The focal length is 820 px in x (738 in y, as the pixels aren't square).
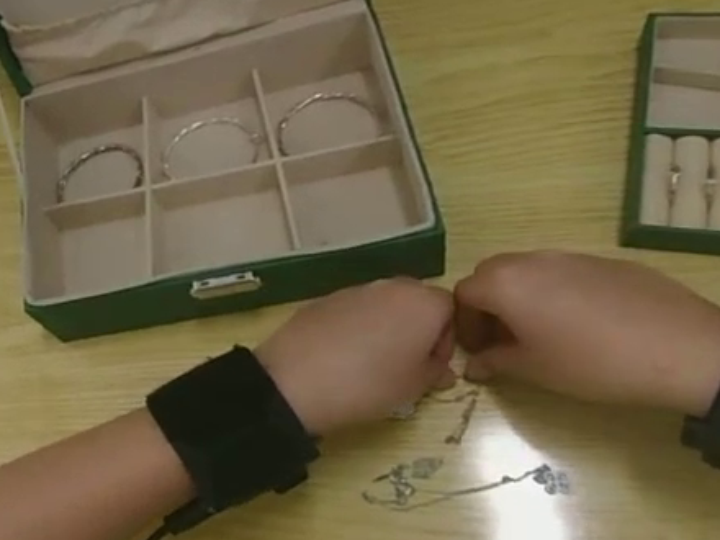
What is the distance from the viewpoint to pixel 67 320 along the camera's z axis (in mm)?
468

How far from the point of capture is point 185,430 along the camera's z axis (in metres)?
0.33

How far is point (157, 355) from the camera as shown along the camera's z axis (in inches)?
18.59

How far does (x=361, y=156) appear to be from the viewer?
50.2cm

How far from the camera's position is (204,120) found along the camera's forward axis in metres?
0.54

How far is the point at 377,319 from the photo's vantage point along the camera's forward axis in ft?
1.25

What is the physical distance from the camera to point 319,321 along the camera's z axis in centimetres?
37.9

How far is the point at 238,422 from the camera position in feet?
1.08

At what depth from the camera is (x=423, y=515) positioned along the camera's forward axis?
0.43 m
